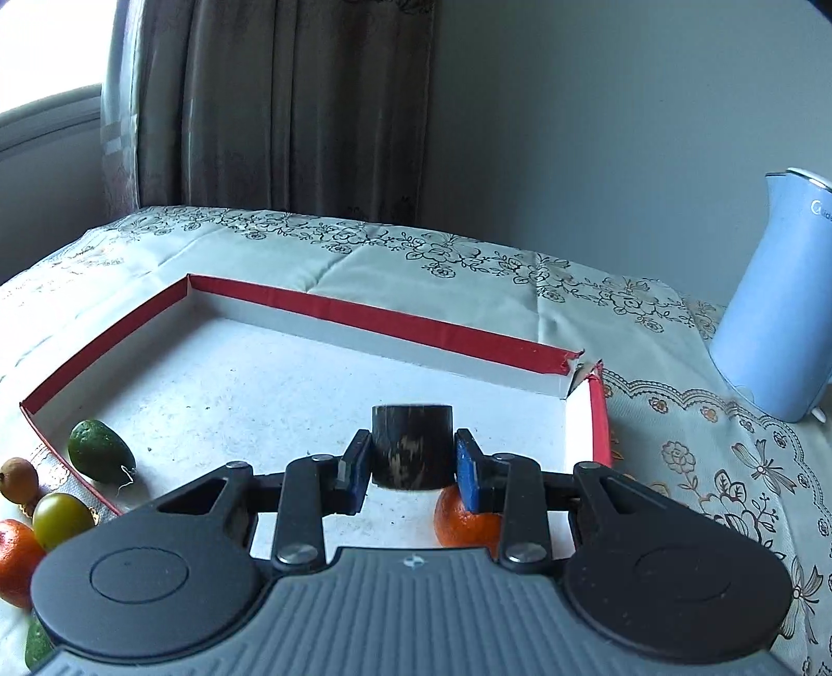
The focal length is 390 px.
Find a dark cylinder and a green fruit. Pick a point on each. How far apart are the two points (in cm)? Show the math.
Dark cylinder: at (414, 456), depth ≈ 11.8 cm
Green fruit: at (99, 454), depth ≈ 14.3 cm
Difference across the image ≈ 15.9 cm
Depth difference = 14.3 − 11.8 = 2.5 cm
Total distance = √(difference across the image² + depth difference²) = √(15.9² + 2.5²) = 16.1 cm
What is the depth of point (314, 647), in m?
0.037
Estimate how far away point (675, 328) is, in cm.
36.1
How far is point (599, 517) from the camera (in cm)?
6.4
